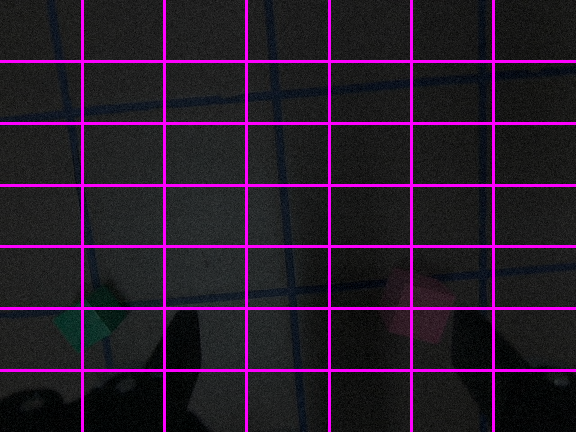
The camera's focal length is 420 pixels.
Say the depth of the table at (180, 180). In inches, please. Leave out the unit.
19.7

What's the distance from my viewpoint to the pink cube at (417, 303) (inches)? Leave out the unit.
18.4

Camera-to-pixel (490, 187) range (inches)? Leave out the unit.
19.7

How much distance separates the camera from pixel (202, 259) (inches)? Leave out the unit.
20.3

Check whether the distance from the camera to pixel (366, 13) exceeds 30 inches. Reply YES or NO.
NO.

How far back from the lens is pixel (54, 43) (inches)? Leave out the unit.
18.7

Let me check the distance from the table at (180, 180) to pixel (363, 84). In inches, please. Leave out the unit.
9.6

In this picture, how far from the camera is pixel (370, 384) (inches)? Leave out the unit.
21.3

